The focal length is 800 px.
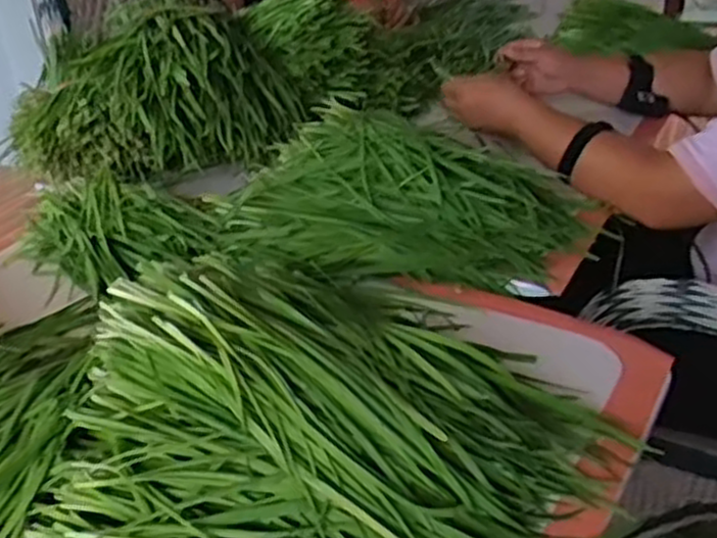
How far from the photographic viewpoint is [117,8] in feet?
3.905

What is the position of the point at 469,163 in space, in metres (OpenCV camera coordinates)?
(0.124, -0.118, 0.904)

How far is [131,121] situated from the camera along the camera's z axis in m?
1.022

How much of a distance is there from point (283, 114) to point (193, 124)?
0.132m

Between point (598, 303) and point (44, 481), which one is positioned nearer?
point (44, 481)

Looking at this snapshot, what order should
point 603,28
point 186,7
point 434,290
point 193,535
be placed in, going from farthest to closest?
point 603,28, point 186,7, point 434,290, point 193,535

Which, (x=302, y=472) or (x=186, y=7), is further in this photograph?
(x=186, y=7)

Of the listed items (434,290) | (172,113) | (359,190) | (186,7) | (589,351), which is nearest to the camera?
(589,351)

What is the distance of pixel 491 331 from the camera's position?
756 millimetres

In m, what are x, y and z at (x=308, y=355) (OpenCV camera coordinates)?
(-0.035, 0.062, 0.568)

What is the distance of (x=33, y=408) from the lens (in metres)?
0.582

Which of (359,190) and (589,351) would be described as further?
(359,190)

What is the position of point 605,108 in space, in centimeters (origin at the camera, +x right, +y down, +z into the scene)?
(38.3, -24.9, 125.8)

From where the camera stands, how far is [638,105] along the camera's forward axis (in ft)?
4.022

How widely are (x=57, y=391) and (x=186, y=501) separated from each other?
0.449ft

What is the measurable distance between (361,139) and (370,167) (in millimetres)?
53

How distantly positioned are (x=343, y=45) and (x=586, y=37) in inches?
22.35

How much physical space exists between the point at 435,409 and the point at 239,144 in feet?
1.955

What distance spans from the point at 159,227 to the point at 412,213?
0.278 meters

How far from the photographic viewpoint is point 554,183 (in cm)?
100.2

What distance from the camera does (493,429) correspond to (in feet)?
1.898

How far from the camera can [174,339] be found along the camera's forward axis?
0.556 metres

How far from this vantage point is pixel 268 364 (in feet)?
1.828
